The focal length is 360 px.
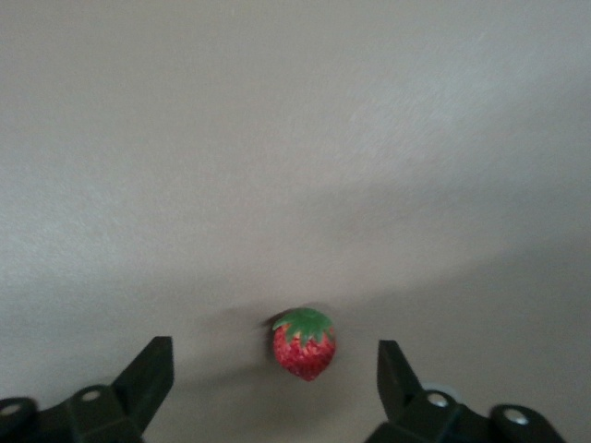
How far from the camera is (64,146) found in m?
0.18

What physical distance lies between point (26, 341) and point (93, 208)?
0.08 meters

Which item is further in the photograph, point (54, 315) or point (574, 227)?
point (574, 227)

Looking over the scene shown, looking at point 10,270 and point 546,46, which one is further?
point 546,46

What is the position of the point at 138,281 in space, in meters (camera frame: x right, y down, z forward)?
(-0.083, 0.029, 0.184)

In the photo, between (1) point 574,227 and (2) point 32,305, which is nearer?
(2) point 32,305

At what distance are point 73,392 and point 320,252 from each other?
0.15 metres

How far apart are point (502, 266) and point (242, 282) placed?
145mm

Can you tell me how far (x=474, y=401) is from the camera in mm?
201

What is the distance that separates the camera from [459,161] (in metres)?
0.20

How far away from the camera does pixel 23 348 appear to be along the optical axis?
18.0 centimetres

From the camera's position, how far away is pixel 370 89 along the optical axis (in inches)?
7.57

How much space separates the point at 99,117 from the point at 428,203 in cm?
17.9

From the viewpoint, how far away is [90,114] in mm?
181

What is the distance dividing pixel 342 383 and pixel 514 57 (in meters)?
0.20

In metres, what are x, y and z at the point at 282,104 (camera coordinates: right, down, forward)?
(-0.009, -0.064, 0.189)

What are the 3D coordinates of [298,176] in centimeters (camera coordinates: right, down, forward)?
(0.0, -2.6, 19.0)

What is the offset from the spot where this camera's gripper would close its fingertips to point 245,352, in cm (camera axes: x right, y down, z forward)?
(-1.8, 0.5, 2.5)

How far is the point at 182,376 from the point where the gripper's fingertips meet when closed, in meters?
0.06

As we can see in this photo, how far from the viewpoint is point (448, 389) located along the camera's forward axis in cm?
19.9

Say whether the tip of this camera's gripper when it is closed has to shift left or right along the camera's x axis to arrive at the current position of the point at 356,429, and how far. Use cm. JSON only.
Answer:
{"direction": "right", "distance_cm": 4.2}

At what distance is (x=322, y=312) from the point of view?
192 millimetres

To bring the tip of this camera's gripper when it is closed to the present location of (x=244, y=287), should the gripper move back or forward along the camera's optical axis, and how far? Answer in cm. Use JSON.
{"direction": "forward", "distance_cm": 2.5}

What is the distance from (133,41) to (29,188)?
0.09m

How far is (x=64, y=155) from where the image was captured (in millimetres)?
180
